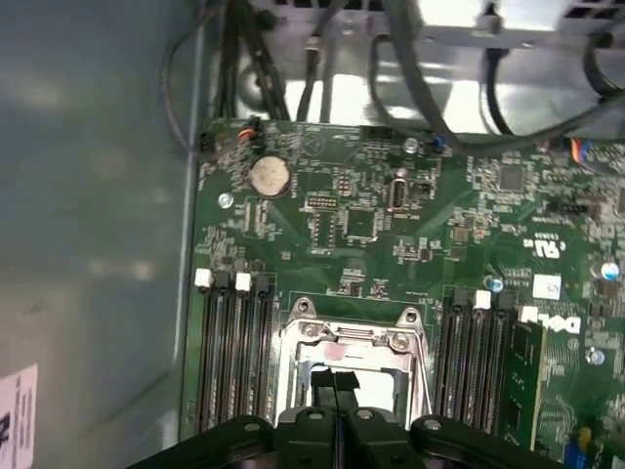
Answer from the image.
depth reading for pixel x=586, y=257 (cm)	19
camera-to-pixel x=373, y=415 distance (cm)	11
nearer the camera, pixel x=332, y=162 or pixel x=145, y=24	pixel x=145, y=24
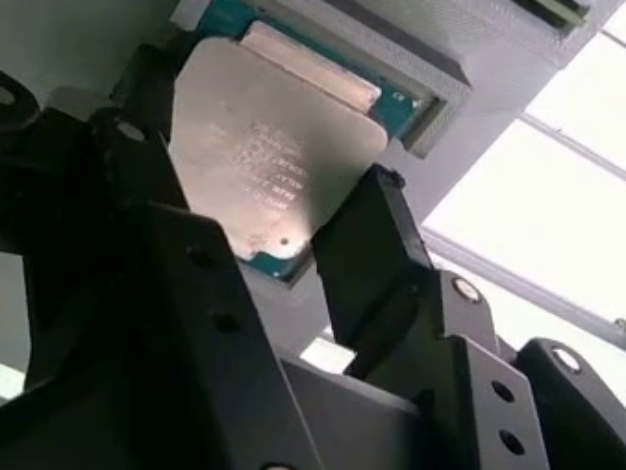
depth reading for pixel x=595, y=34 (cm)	15
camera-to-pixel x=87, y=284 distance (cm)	9
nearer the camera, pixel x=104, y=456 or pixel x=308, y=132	pixel x=104, y=456
